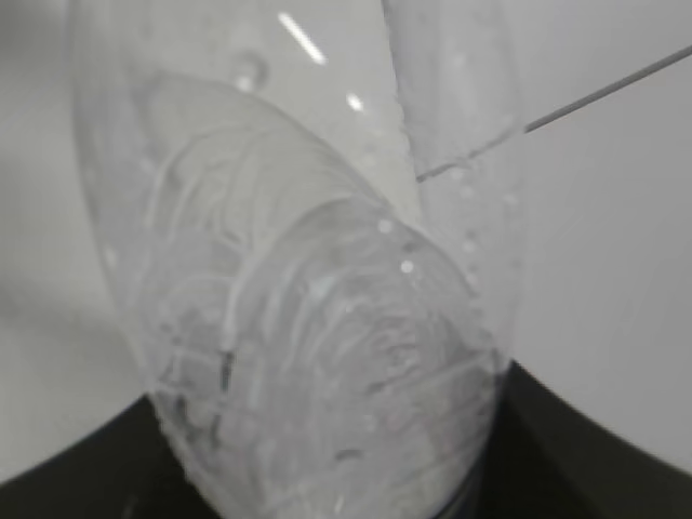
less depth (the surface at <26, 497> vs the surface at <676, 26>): The surface at <26, 497>.
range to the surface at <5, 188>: 8.5 inches.
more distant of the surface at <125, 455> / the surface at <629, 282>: The surface at <629, 282>.
